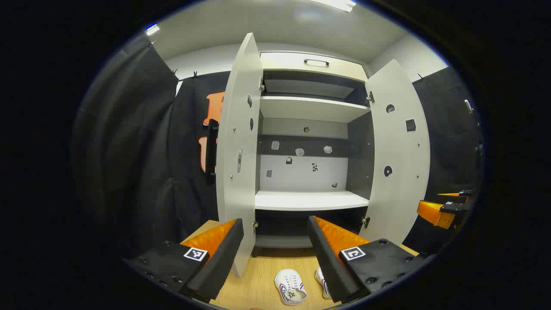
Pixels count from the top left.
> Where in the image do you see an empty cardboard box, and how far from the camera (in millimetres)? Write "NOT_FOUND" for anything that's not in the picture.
NOT_FOUND
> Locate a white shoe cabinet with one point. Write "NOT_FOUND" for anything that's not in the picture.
x=310, y=200
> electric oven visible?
Nope.
